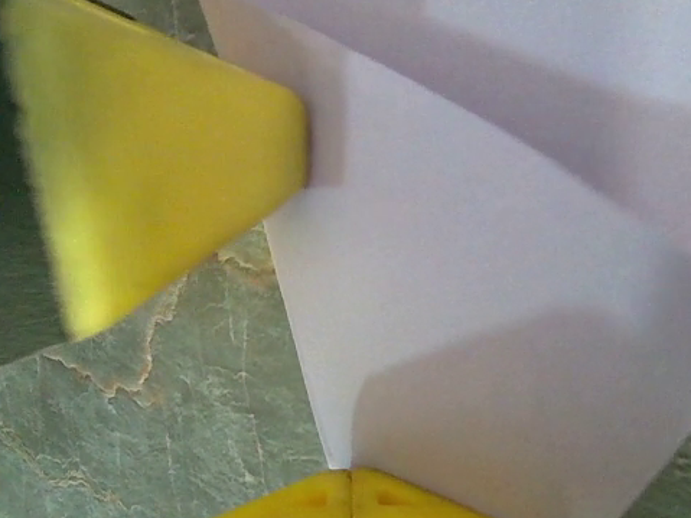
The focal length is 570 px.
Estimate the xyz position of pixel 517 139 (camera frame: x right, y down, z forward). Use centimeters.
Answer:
(2.2, -1.5, 7.2)

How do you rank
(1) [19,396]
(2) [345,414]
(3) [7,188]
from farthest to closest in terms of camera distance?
(1) [19,396] → (2) [345,414] → (3) [7,188]

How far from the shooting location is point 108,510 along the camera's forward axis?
0.150 metres

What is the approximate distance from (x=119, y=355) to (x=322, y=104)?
8.6cm

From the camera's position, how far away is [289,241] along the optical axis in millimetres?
99

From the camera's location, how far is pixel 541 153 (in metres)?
0.070

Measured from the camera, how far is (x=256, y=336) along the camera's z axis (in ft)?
0.351

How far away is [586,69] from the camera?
0.066 metres

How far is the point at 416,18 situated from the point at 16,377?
17.1 cm

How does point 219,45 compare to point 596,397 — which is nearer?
point 596,397

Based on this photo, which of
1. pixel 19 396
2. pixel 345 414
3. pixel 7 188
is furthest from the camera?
pixel 19 396

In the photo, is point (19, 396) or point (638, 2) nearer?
point (638, 2)

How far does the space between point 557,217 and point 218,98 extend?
0.142ft

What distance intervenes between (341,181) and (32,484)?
0.162 meters

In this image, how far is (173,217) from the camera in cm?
6.7

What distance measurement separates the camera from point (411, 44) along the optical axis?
0.081m

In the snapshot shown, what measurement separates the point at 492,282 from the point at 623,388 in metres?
0.021

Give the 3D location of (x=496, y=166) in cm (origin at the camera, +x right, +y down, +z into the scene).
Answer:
(2.0, -1.2, 7.4)

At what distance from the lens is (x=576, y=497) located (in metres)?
0.070

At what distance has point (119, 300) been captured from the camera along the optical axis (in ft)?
0.210

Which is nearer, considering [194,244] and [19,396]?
[194,244]

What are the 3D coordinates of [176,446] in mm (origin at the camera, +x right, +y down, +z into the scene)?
(-38, 43, 127)

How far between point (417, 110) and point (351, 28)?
0.018 metres
